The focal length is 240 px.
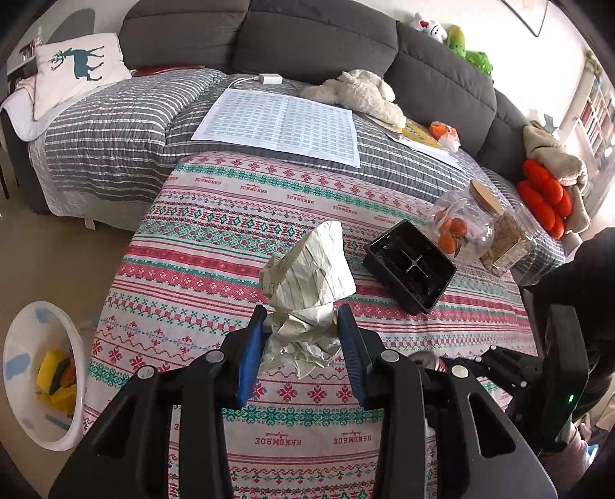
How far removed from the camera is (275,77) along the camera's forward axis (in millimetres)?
565

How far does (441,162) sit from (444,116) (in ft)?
1.555

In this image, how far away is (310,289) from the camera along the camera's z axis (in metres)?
0.095

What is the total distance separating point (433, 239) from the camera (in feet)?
1.227

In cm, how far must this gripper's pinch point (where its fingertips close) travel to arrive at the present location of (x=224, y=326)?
11.6

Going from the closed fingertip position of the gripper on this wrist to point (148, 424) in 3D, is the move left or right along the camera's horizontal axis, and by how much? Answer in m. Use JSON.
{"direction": "left", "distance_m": 0.040}

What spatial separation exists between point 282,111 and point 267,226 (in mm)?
272

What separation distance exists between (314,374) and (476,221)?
343mm

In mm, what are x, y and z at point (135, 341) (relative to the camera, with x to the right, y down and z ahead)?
(-160, 83, 173)

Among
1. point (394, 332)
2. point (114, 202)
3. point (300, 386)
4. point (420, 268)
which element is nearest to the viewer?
point (300, 386)

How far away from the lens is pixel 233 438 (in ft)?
0.489

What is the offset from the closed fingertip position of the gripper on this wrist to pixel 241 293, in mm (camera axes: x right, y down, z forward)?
(-63, 5, 107)

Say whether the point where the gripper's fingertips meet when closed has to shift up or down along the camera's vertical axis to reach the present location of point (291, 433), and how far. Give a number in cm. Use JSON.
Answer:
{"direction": "down", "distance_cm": 12.3}

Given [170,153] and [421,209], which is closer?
[170,153]

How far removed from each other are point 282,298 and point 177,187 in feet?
0.962

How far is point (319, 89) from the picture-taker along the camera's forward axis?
1.665ft

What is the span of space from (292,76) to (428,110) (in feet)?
1.757

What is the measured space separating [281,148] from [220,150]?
0.104 m

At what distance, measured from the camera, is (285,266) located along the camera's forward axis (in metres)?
0.101

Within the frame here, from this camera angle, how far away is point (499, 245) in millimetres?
361

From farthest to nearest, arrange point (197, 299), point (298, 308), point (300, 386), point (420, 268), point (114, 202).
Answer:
point (114, 202)
point (420, 268)
point (197, 299)
point (300, 386)
point (298, 308)

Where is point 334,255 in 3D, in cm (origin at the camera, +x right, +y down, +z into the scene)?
(1.3, 0.0, 9.8)

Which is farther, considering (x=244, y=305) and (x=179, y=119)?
(x=179, y=119)

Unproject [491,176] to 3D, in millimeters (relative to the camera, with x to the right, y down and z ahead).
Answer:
(853, -353, 775)

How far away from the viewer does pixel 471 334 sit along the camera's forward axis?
0.901ft

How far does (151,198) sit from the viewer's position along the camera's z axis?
43.3 centimetres

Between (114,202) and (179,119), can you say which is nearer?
(179,119)
